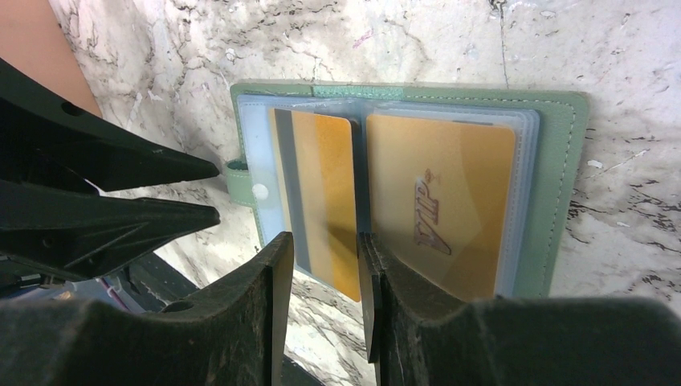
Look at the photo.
### If you tore the picture into two strips with a vertical tear separating the striped card located at (321,201) from the VIP card located at (442,201), which strip would the VIP card located at (442,201) be on, the left or right strip? Return JSON.
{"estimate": "right"}

### If you number the objects in this photo along a horizontal line so that the VIP card located at (442,201) gets a smaller number than the striped card located at (321,201), do you start counting from the right or left? Return JSON.
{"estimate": "right"}

